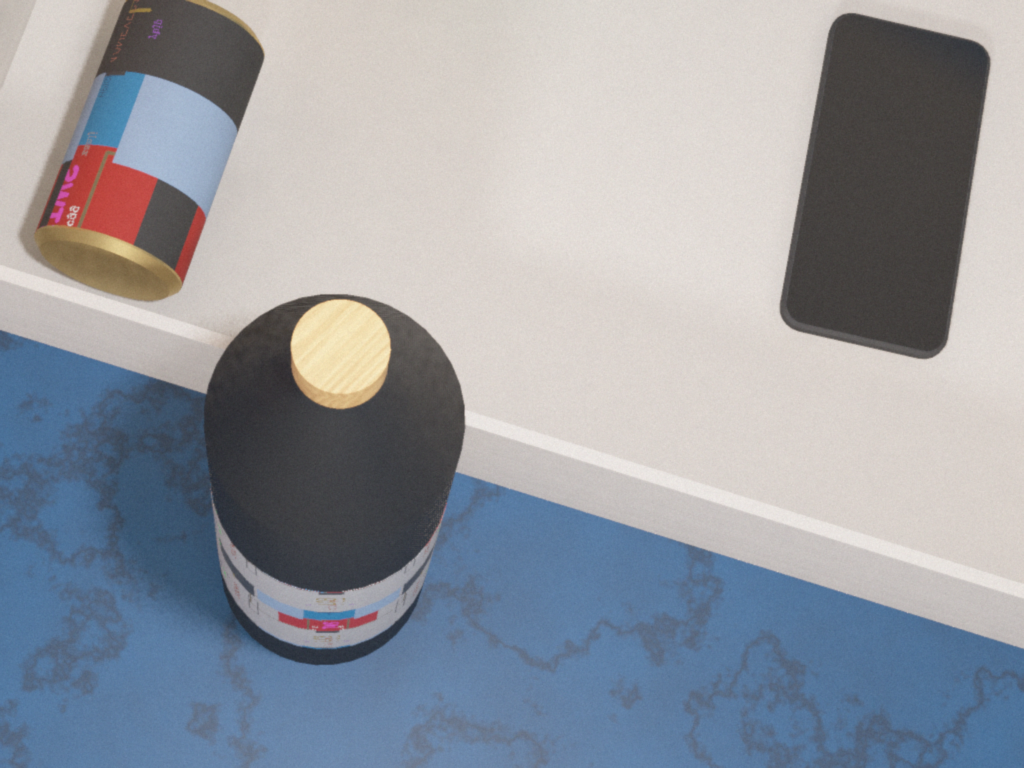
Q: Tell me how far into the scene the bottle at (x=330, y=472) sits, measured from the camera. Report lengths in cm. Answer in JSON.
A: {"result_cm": 73.9}
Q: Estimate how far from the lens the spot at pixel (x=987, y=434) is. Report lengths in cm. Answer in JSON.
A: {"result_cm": 104.2}
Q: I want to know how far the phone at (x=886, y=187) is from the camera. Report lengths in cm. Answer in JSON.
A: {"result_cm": 106.3}
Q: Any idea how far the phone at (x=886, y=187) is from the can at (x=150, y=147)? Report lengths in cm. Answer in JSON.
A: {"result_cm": 33.7}
